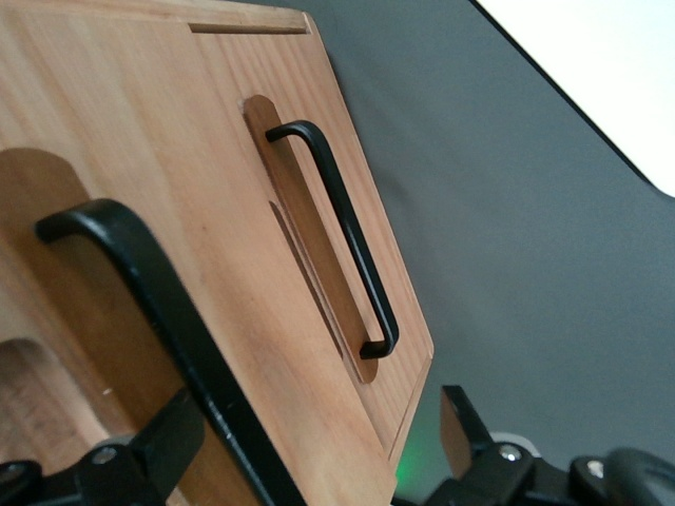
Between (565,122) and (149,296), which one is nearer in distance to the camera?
(149,296)

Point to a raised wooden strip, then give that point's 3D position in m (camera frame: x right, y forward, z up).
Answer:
(49, 190), at (-0.089, 0.122, 0.019)

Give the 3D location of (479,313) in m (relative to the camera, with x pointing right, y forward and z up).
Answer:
(0.131, 0.388, -0.058)

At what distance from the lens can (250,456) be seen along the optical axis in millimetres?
126

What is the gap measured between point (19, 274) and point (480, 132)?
30.1 cm

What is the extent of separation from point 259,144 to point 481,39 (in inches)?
7.14

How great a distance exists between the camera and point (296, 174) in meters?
0.259

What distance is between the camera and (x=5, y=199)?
0.112m

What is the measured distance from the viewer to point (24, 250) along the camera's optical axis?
11.3 cm

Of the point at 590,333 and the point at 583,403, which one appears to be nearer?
the point at 590,333

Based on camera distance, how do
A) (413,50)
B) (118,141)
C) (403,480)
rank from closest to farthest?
(118,141) < (413,50) < (403,480)

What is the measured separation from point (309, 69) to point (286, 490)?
0.904ft

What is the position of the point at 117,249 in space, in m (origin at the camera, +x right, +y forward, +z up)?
(-0.059, 0.105, 0.001)

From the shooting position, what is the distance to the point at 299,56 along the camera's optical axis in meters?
0.292

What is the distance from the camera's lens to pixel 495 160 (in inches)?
12.63

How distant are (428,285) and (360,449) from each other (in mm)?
190

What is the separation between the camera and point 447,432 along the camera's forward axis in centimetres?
12.4

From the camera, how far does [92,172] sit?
0.135 m
